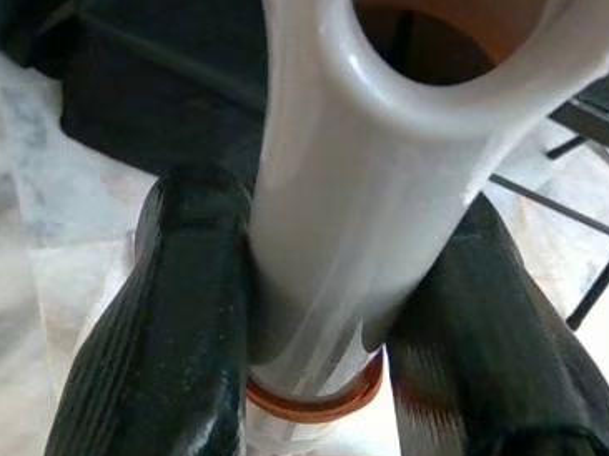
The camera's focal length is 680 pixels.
Query: Quick one: depth of the spot at (95, 197) (cm)? Round it. Leave out the unit.
Result: 90
Query: Let me know the depth of the spot at (380, 355). Report lengths in cm. Round it. Leave out the unit.
Result: 9
Query: In this image, which is closer: the spot at (180, 152) or the spot at (162, 242)?
Result: spot at (162, 242)
